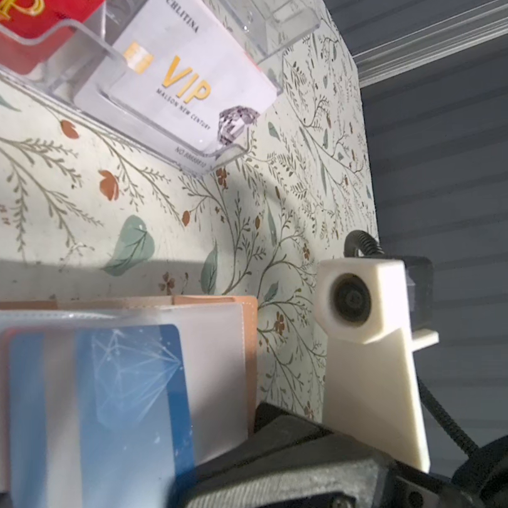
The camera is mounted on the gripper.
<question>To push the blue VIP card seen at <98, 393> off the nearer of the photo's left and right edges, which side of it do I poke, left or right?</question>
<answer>right</answer>
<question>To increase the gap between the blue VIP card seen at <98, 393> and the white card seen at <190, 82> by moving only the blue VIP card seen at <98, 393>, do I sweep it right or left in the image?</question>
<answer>left</answer>
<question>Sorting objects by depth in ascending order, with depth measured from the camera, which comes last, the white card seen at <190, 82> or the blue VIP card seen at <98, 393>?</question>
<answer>the white card</answer>
